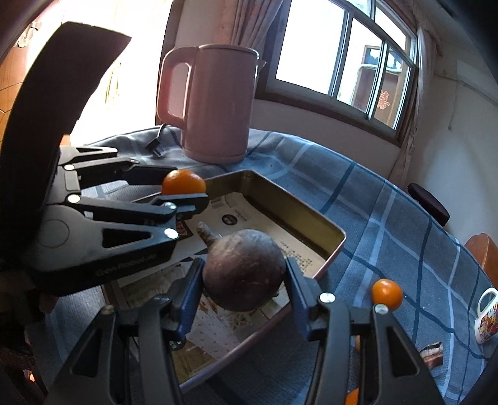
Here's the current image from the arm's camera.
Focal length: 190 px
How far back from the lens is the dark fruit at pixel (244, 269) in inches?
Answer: ~3.5 inches.
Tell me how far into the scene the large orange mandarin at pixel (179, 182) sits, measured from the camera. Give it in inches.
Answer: ~5.9 inches.
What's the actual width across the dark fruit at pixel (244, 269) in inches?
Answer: ~1.7 inches.
